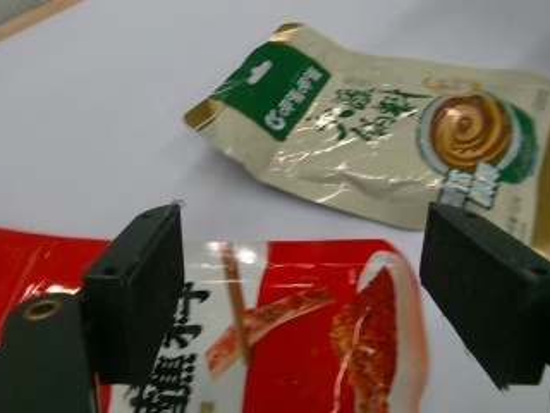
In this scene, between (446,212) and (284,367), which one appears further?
(284,367)

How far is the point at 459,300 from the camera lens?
8.6cm

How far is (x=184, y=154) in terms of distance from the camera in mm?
218

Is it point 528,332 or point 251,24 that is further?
point 251,24

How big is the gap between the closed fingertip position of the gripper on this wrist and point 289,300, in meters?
0.042

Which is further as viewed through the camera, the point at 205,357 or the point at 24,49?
the point at 24,49

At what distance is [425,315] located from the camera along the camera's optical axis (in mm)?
152

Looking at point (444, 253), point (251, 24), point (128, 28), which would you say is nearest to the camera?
point (444, 253)

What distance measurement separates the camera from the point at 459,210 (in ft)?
0.311

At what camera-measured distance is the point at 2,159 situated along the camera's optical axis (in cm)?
23.4

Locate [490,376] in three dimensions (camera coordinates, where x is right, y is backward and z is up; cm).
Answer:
(4.3, -7.6, -3.4)

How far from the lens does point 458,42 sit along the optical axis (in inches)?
9.72

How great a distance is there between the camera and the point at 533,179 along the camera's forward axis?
6.77 inches

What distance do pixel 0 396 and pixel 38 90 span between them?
11.29 inches

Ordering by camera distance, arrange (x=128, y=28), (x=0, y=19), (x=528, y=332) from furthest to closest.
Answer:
1. (x=0, y=19)
2. (x=128, y=28)
3. (x=528, y=332)

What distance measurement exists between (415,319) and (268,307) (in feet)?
0.184

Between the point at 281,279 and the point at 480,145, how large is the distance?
0.369 ft

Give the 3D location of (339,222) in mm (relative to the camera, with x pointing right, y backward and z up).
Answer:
(31, -180, -8)

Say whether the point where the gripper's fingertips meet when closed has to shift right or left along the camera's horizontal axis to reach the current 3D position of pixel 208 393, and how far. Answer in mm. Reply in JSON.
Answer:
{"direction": "left", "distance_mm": 29}

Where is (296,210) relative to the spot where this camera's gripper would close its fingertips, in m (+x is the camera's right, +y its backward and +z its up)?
(0.004, -0.072, 0.005)

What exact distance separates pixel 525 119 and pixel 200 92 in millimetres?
188

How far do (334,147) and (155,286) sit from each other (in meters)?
0.136

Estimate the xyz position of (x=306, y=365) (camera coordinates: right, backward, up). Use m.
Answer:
(0.011, -0.127, -0.054)

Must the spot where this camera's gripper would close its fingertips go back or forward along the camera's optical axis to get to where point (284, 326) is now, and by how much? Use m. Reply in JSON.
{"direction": "forward", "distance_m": 0.024}

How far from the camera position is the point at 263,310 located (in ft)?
0.471

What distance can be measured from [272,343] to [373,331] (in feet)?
0.119

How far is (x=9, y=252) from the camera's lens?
0.176 metres
